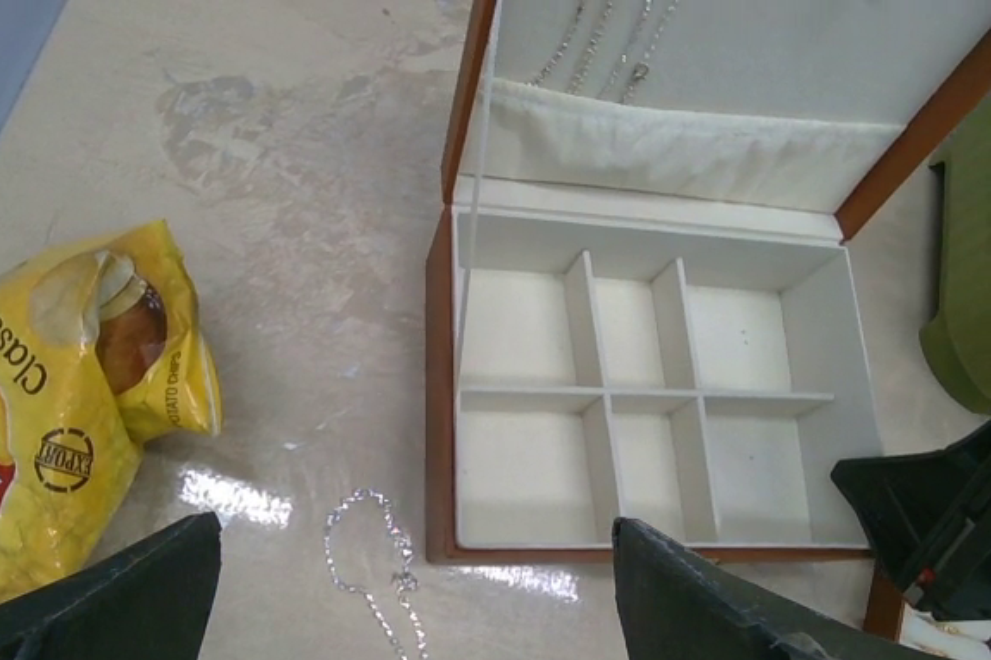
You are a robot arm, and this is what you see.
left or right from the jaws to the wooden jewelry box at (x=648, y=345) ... right
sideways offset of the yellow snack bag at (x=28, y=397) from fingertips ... 15.1 cm left
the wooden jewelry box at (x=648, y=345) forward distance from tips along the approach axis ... 21.4 cm
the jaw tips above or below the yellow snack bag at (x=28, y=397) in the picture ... below
